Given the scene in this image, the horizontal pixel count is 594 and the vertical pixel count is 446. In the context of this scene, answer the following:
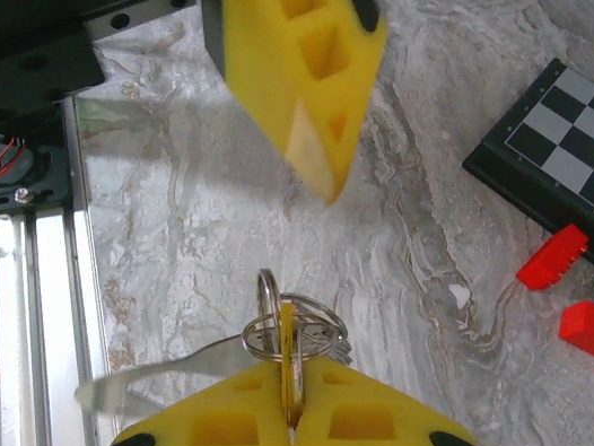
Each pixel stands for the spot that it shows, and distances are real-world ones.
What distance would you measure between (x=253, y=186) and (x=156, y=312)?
14.1 centimetres

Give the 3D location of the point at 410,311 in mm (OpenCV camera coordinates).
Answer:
(95, 74, 374)

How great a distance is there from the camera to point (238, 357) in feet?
1.097

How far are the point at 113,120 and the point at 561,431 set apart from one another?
46.9 centimetres

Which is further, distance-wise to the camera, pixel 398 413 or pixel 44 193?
pixel 44 193

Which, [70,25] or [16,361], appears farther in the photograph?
[16,361]

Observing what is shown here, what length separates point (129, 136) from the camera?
0.413 m

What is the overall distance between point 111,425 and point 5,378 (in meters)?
0.083

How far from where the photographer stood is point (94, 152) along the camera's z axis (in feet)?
1.307

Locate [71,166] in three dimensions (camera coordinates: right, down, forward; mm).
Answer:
(-202, -51, 389)

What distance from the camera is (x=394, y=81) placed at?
502 mm

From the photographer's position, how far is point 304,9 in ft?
0.315

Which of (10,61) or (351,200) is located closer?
(10,61)

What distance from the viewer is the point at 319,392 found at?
77 mm

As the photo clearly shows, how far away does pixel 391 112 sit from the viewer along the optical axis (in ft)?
1.572

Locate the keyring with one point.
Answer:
[298,384]

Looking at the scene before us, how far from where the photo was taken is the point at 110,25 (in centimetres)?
12.7

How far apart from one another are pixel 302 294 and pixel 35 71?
279 mm
